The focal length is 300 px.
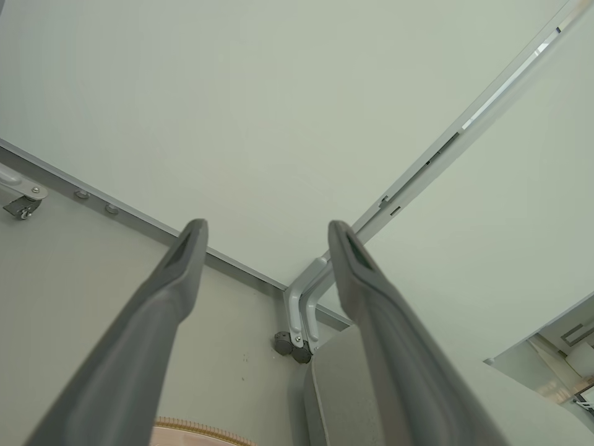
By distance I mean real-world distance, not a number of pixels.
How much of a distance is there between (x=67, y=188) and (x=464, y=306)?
137.0 centimetres

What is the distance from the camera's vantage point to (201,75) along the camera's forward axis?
615mm

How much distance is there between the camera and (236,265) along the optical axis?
90.7 centimetres

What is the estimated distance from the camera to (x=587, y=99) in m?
0.812

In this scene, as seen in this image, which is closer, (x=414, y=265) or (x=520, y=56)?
(x=520, y=56)

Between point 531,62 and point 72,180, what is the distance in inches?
45.56

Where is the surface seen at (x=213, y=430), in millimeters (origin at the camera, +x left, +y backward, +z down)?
(120, -428, 302)

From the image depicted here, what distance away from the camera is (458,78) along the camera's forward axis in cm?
72.6

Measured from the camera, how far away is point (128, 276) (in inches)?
27.11

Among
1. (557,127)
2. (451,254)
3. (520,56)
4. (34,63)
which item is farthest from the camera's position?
(451,254)

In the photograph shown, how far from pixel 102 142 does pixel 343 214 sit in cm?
64.7

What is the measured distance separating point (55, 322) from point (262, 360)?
0.492m

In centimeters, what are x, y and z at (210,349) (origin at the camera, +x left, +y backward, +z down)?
(20.6, -70.5, 30.2)

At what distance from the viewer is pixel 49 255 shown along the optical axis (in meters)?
0.584

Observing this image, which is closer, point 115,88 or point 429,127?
point 115,88

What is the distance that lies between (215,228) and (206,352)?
0.318m

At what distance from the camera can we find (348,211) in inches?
34.33

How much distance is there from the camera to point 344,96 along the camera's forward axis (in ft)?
2.293

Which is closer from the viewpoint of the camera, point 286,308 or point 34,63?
point 34,63

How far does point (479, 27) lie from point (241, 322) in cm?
90.9

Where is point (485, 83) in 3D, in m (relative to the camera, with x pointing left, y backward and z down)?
(-0.443, -0.745, -0.329)

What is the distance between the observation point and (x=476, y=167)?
0.867 meters

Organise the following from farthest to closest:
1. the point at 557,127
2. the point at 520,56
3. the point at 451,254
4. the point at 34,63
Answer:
the point at 451,254 → the point at 557,127 → the point at 520,56 → the point at 34,63
